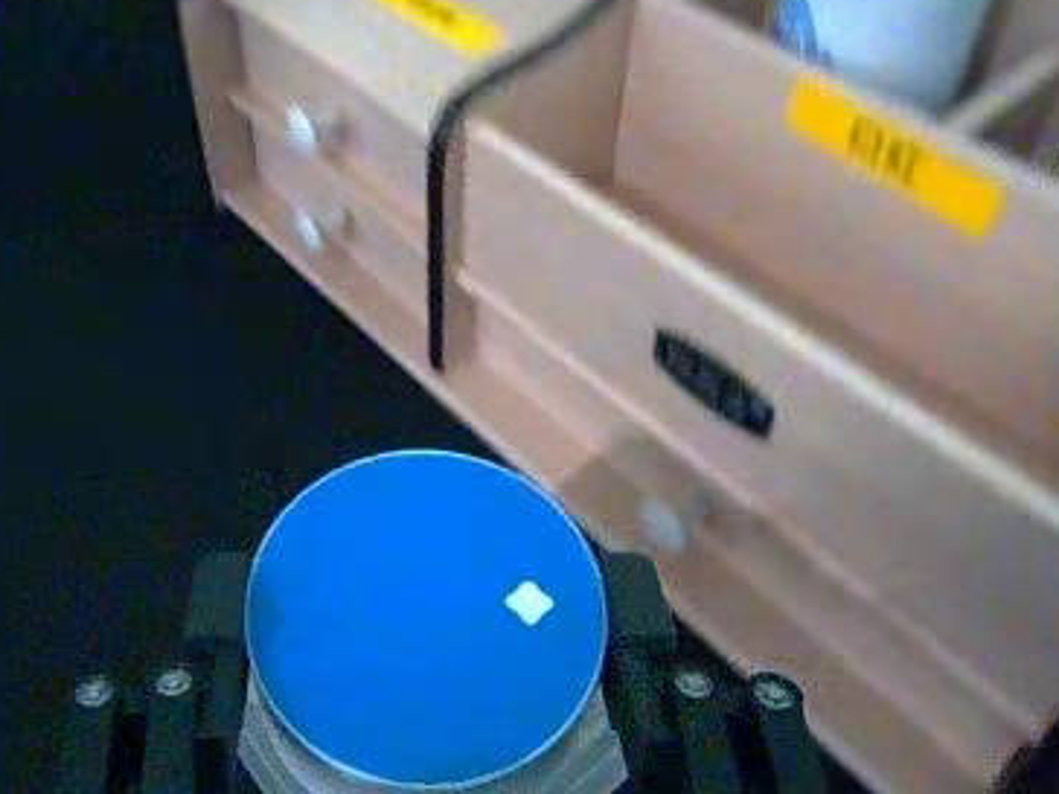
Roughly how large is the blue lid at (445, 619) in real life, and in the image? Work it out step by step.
True size ≈ 4.7 cm
Edges: (245, 619), (606, 619)
Size in the image = 606 − 245 = 361 px
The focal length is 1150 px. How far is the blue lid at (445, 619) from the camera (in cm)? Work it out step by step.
Distance from the camera = focal length × true size ÷ size in the image = 1150 × 4.7 ÷ 361 = 15.0 cm
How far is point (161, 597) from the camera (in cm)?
28.1
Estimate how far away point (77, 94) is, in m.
0.445
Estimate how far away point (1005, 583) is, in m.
0.194
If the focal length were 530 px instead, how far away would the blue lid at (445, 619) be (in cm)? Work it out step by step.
Distance from the camera = focal length × true size ÷ size in the image = 530 × 4.7 ÷ 361 = 6.9 cm
